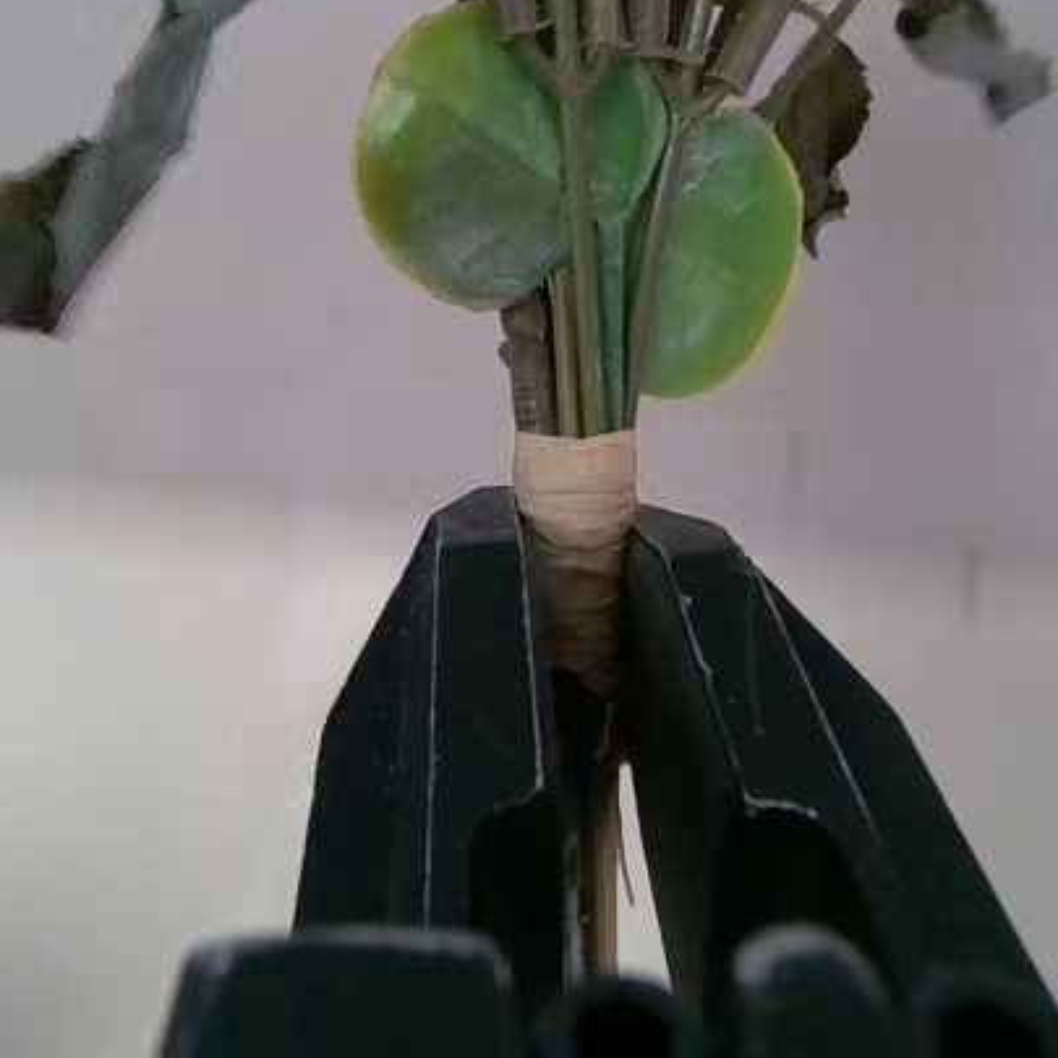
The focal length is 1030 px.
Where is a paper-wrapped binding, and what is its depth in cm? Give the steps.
Position in the image: (578, 484)
Opposite edges: (574, 440), (574, 672)
Apparent size = 672 - 440 = 232 px
Actual size ≈ 2.0 cm
Distance = focal length · actual size / apparent size = 1030 · 2.0 / 232 = 8.9 cm
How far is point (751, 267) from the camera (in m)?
0.096
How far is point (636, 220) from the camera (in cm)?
9.1
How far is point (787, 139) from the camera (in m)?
0.110
